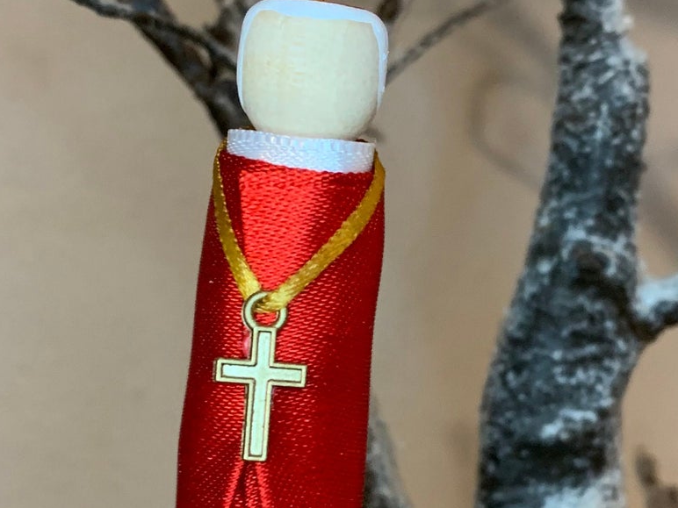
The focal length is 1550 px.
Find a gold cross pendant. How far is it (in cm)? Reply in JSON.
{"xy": [260, 376], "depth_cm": 18.4}
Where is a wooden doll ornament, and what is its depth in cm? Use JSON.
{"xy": [270, 468], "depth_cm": 18.6}
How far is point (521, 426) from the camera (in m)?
0.230
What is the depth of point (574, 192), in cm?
22.8
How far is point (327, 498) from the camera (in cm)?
19.0
